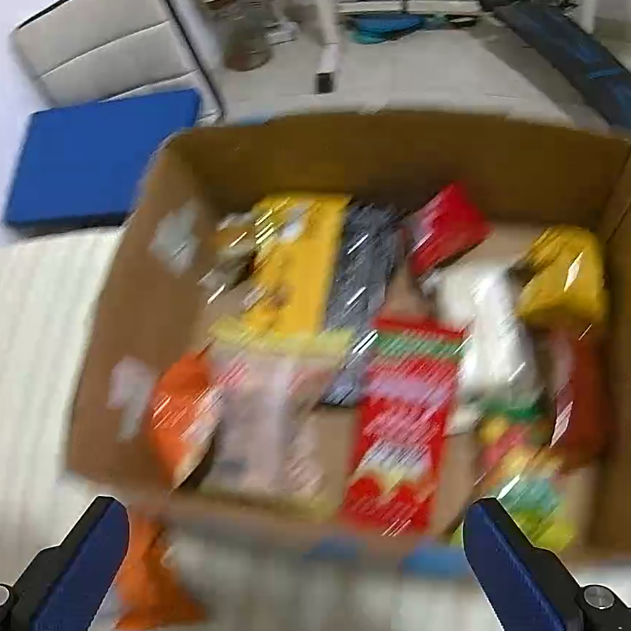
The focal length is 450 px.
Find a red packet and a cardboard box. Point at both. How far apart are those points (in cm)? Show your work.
Red packet: pixel (413, 373), depth ≈ 26.8 cm
Cardboard box: pixel (530, 173), depth ≈ 24.7 cm
Gap in the image plane ≈ 16.0 cm
Depth gap = 26.8 - 24.7 = 2.1 cm
Distance = sqrt(gap in the image plane^2 + depth gap^2) = sqrt(16.0^2 + 2.1^2) = 16.1 cm
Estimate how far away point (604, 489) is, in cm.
22.7
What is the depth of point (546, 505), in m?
0.23
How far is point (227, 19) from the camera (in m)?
1.29
